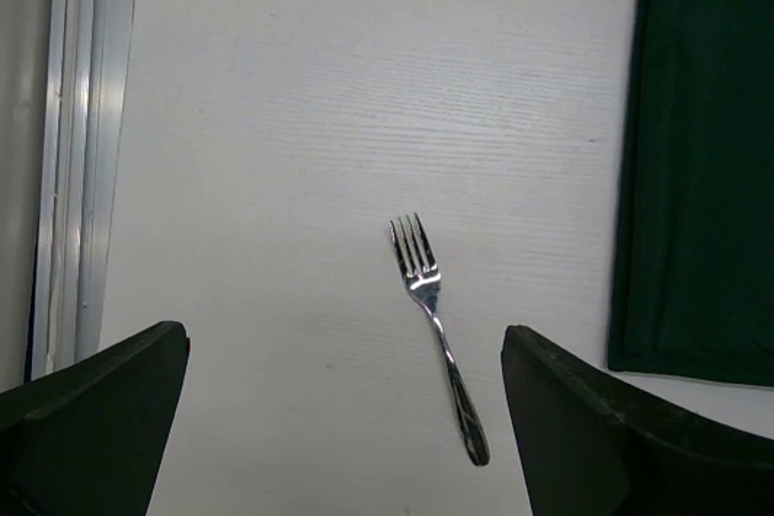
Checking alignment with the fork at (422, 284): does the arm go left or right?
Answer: Right
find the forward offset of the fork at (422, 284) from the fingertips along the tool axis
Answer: 14.2 centimeters
